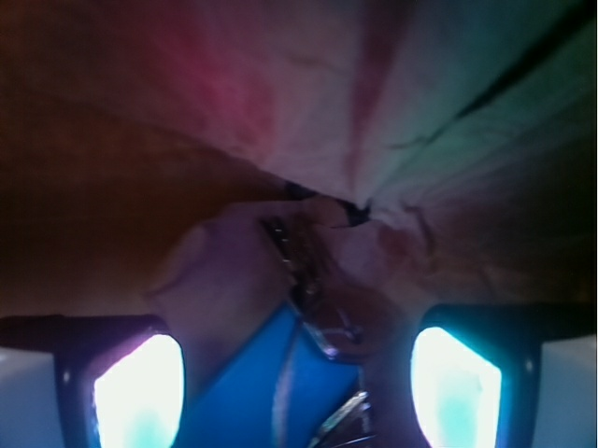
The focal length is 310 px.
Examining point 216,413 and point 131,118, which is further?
point 131,118

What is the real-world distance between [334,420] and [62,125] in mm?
117

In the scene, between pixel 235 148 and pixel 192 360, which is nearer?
pixel 192 360

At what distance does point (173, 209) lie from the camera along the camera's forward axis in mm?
104

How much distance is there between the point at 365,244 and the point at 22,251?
0.11 meters

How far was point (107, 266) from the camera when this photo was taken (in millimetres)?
92

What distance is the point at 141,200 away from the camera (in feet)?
0.34

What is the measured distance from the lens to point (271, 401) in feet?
0.25

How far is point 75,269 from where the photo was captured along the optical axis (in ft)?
0.29

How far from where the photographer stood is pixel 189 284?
9.2 centimetres

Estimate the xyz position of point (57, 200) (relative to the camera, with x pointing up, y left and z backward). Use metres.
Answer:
(0.009, 0.073, -0.095)

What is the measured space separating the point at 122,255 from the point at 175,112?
0.05 m

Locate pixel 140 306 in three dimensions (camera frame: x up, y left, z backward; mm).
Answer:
(-23, 43, -91)

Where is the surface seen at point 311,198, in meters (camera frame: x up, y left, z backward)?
(0.011, -0.010, -0.108)

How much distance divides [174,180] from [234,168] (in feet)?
0.07

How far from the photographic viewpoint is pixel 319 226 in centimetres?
10.3

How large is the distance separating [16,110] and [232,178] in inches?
2.74

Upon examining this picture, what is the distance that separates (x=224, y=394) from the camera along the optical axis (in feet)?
0.24

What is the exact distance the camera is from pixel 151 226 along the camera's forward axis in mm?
100
